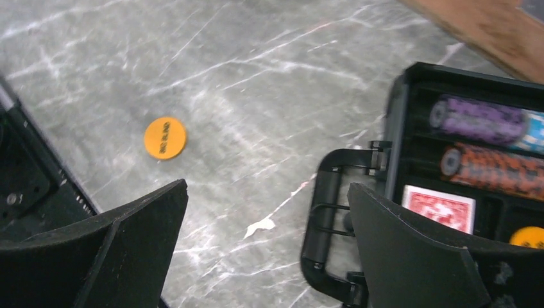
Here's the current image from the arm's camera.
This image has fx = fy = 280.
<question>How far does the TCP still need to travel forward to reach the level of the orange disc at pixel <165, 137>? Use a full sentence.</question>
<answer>Along the gripper's pointing direction, the orange disc at pixel <165, 137> lies ahead of the fingertips by 5.1 in.</answer>
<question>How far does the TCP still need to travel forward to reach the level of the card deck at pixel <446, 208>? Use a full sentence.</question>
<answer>Along the gripper's pointing direction, the card deck at pixel <446, 208> lies ahead of the fingertips by 1.8 in.</answer>
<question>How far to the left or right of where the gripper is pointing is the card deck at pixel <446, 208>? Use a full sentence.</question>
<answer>Laterally, the card deck at pixel <446, 208> lies away from the gripper tips by 6.5 in right.</answer>
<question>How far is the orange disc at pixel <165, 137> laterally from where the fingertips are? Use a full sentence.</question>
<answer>With respect to the gripper tips, the lateral displacement of the orange disc at pixel <165, 137> is 4.7 in left.</answer>
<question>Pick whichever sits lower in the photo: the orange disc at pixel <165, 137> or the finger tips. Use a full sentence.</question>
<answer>In the photo, the finger tips appear lower than the orange disc at pixel <165, 137>.</answer>
